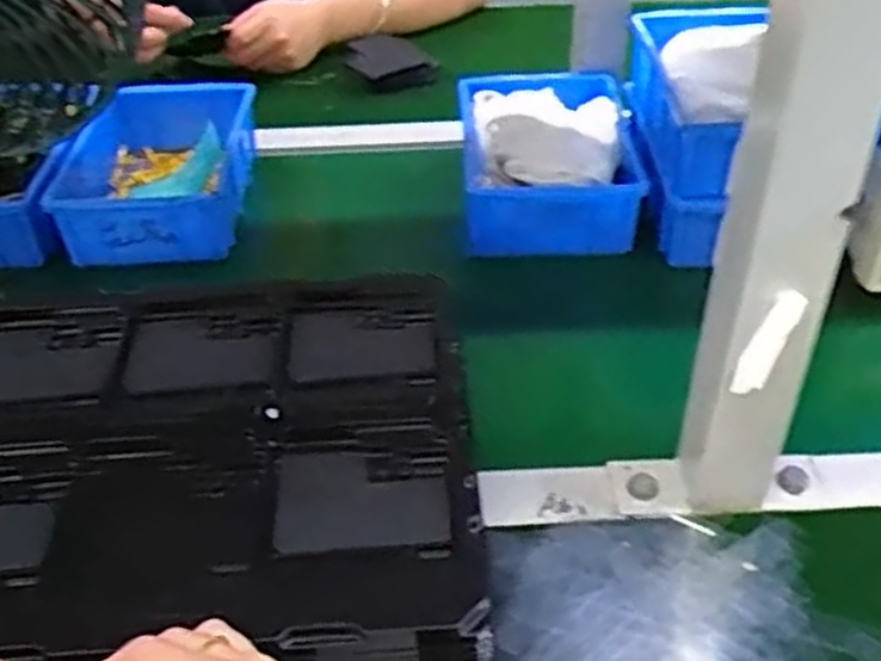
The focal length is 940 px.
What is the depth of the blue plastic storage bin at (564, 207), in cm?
77.3
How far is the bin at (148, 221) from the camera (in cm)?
76.7
